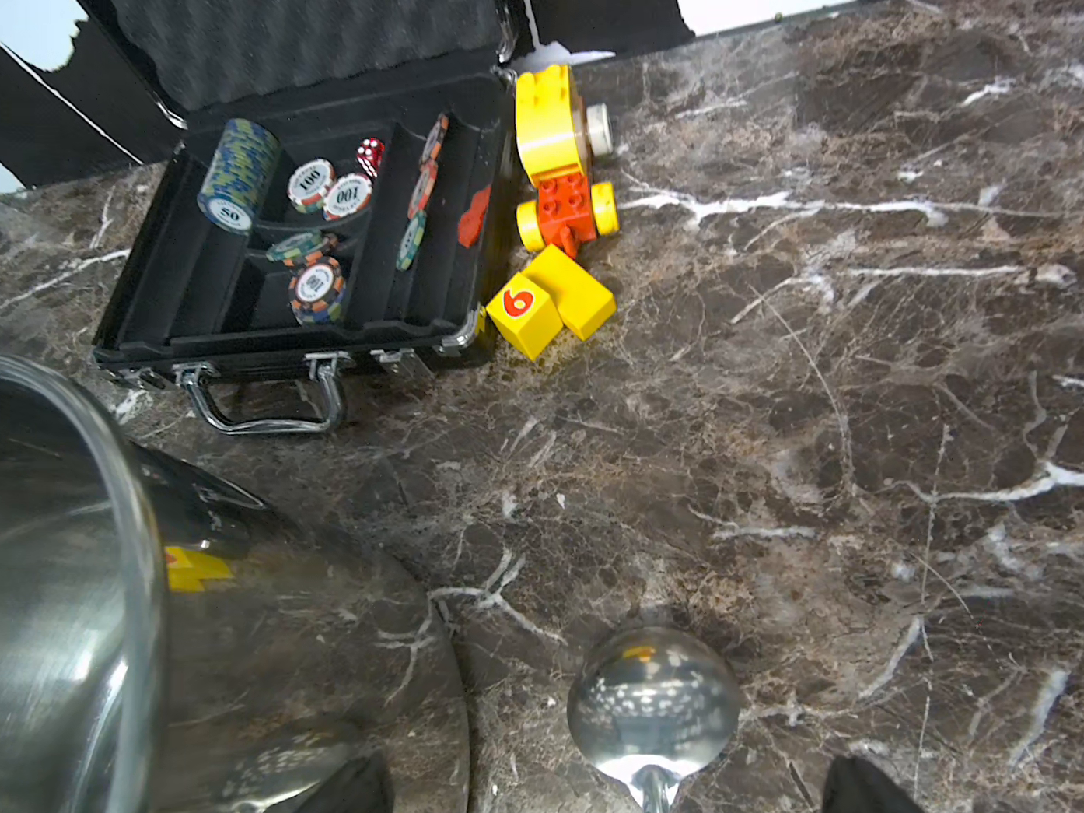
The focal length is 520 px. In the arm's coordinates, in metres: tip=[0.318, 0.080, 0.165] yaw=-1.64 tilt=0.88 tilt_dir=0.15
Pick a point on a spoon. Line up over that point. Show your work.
Spoon: at (655, 702)
Going straight down, the gripper lands at: (678, 741)
Offset right in the image ≈ -0.008 m
Offset up in the image ≈ 0.012 m
Image right, in the arm's axes = (cos(yaw), sin(yaw)) = (cos(-1.64), sin(-1.64)) = (-0.069, -0.998)
Image up, in the arm's axes = (-sin(yaw), cos(yaw)) = (0.998, -0.069)
Move = offset right × image right + offset up × image up = -0.008 × (-0.069, -0.998) + 0.012 × (0.998, -0.069) = (0.013, 0.007) m
Goal = tip + move = (0.318, 0.080) + (0.013, 0.007) = (0.331, 0.087) m
Distance to move = √(0.013² + 0.007²) = 0.015 m
Lined up to begin with (within 0.02 m)? 0.015 < 0.02, so yes
